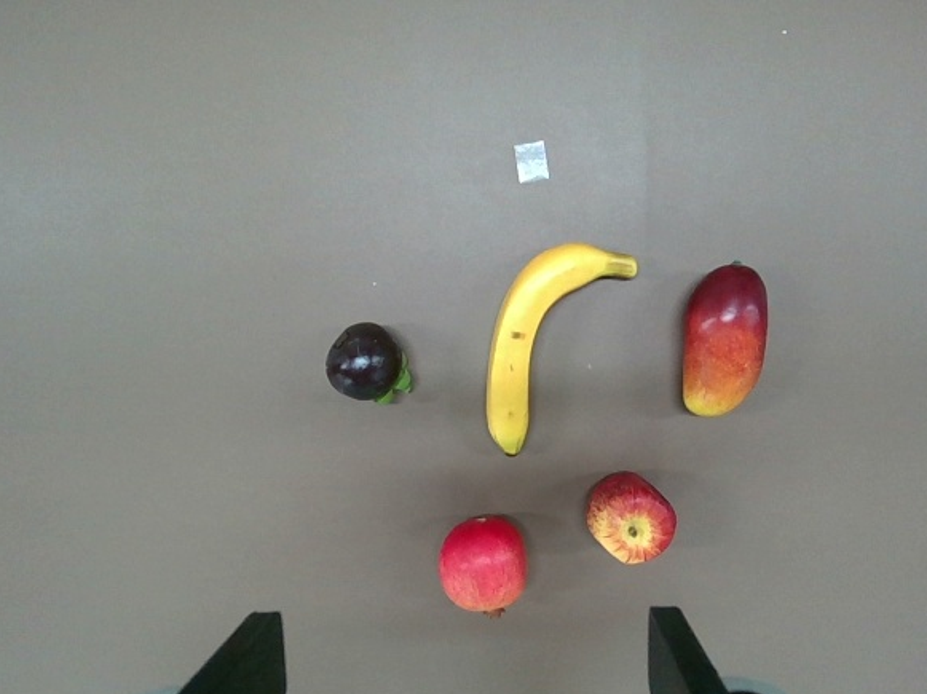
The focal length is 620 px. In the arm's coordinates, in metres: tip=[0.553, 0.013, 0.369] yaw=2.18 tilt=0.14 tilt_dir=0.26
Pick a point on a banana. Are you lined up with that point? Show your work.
Banana: at (527, 343)
Spot straight below the gripper: (516, 376)
Error right in the image ≈ 0.010 m
Error up in the image ≈ 0.026 m
Image right, in the arm's axes = (cos(yaw), sin(yaw)) = (cos(2.18), sin(2.18)) = (-0.572, 0.820)
Image up, in the arm's axes = (-sin(yaw), cos(yaw)) = (-0.820, -0.572)
Move = error right × image right + error up × image up = 0.010 × (-0.572, 0.820) + 0.026 × (-0.820, -0.572) = (-0.027, -0.007) m
Goal = tip + move = (0.553, 0.013) + (-0.027, -0.007) = (0.526, 0.006) m
Length of the move = √((-0.027)² + (-0.007)²) = 0.028 m
Lined up (within 0.02 m)? 0.028 ≥ 0.02, so no
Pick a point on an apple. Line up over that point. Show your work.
Apple: at (631, 516)
Spot straight below the gripper: (516, 376)
Error right in the image ≈ 0.091 m
Error up in the image ≈ -0.107 m
Image right, in the arm's axes = (cos(yaw), sin(yaw)) = (cos(2.18), sin(2.18)) = (-0.572, 0.820)
Image up, in the arm's axes = (-sin(yaw), cos(yaw)) = (-0.820, -0.572)
Move = error right × image right + error up × image up = 0.091 × (-0.572, 0.820) + (-0.107) × (-0.820, -0.572) = (0.036, 0.136) m
Goal = tip + move = (0.553, 0.013) + (0.036, 0.136) = (0.589, 0.149) m
Length of the move = √(0.036² + 0.136²) = 0.141 m
Lined up before moving (within 0.02 m)? 0.141 ≥ 0.02, so no
